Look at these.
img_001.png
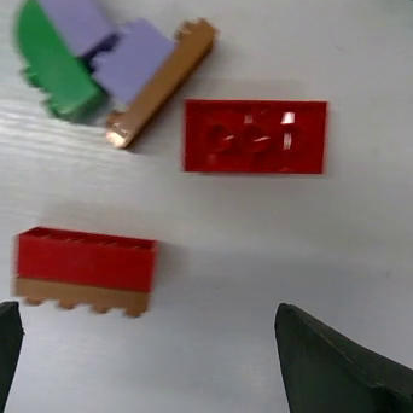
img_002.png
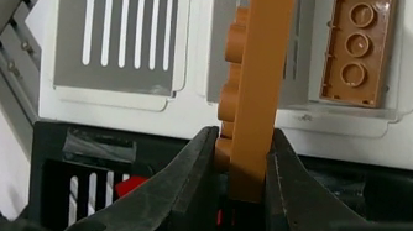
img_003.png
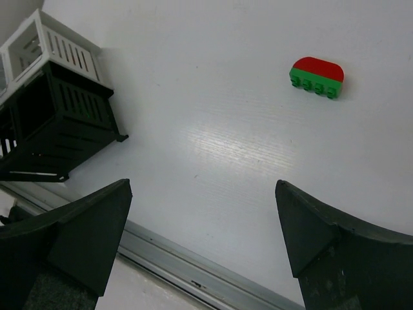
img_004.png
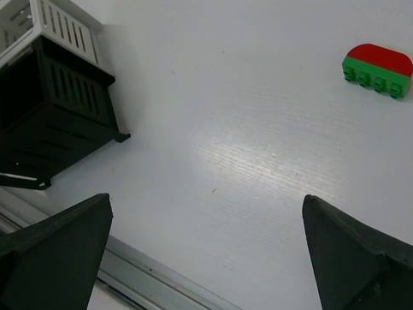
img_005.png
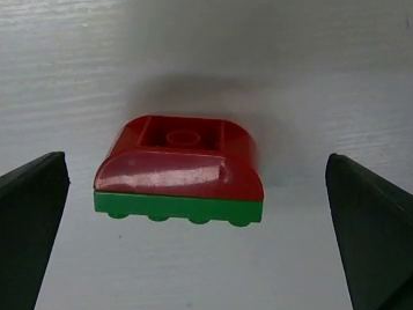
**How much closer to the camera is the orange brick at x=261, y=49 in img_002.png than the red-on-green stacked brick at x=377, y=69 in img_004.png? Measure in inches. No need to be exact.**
8 inches

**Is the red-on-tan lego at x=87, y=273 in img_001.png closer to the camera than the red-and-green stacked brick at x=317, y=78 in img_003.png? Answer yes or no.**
Yes

